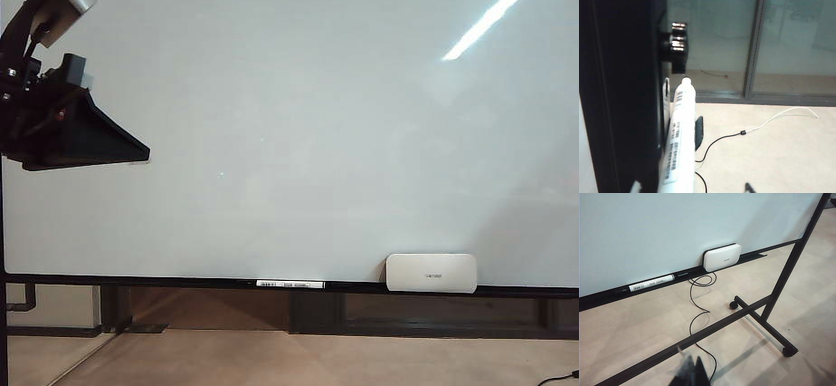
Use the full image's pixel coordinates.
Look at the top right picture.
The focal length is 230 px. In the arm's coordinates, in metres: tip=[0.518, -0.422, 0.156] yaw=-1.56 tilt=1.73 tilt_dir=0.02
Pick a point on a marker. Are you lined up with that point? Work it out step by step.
Marker: pixel (678, 147)
Going straight down, the gripper lands at: (692, 186)
Error right in the image ≈ -0.008 m
Error up in the image ≈ 0.016 m
Image right, in the arm's axes = (cos(yaw), sin(yaw)) = (cos(-1.56), sin(-1.56)) = (0.011, -1.000)
Image up, in the arm's axes = (-sin(yaw), cos(yaw)) = (1.000, 0.011)
Move = error right × image right + error up × image up = -0.008 × (0.011, -1.000) + 0.016 × (1.000, 0.011) = (0.016, 0.008) m
New position = tip + move = (0.518, -0.422) + (0.016, 0.008) = (0.534, -0.414) m
Distance to move = √(0.016² + 0.008²) = 0.018 m
Lined up (within 0.02 m)? 0.018 < 0.02, so yes
